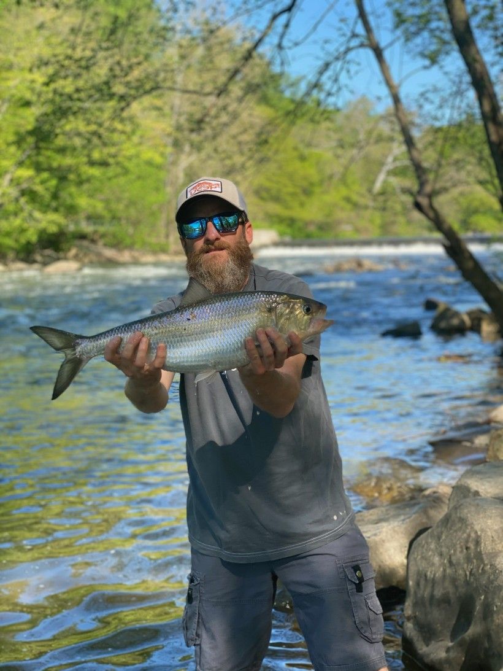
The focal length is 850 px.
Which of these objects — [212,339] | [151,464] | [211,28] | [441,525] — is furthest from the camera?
[211,28]

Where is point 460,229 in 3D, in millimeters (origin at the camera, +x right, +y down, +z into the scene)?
(16647, -8458, 67688)

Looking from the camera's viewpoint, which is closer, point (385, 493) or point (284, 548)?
point (284, 548)

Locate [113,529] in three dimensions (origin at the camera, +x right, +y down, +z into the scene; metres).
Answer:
(-1.11, 1.56, 6.82)

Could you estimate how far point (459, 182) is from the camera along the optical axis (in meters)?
16.6

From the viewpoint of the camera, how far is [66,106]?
532 inches

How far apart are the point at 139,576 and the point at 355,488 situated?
7.92 ft

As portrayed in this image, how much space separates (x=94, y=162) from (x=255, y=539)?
13.5m

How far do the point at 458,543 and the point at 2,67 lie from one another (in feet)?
117

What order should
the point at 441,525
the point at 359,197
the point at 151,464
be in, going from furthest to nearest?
the point at 359,197 > the point at 151,464 > the point at 441,525

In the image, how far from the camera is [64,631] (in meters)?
5.10

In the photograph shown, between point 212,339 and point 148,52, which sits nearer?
point 212,339

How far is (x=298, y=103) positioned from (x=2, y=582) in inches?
411

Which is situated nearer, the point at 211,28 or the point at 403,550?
the point at 403,550

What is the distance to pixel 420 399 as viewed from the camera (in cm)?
1204

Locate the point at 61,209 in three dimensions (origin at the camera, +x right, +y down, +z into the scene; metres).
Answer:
(-10.03, -6.64, 44.88)

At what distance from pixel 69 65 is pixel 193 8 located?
2.17 meters

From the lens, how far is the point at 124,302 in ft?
88.0

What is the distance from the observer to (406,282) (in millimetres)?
35531

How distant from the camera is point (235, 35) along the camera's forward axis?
14.3 m

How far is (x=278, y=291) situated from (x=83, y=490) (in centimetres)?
534

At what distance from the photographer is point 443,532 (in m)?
4.50

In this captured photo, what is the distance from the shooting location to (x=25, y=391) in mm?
13023
